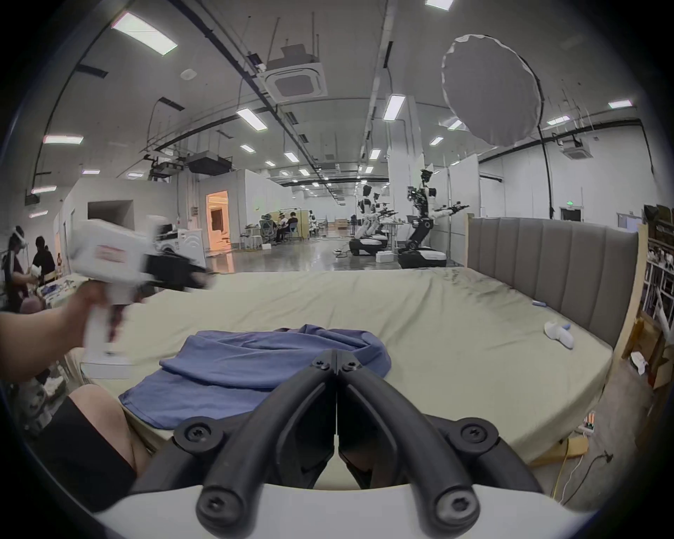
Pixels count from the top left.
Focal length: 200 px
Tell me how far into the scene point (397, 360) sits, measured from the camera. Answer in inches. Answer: 16.3 in.
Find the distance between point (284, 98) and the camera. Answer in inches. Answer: 111.6 in.
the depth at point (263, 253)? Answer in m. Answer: 5.652 m.
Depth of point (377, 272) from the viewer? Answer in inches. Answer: 48.3 in.
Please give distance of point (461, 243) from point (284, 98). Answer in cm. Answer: 423.5 cm.
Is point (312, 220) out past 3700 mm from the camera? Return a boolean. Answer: True
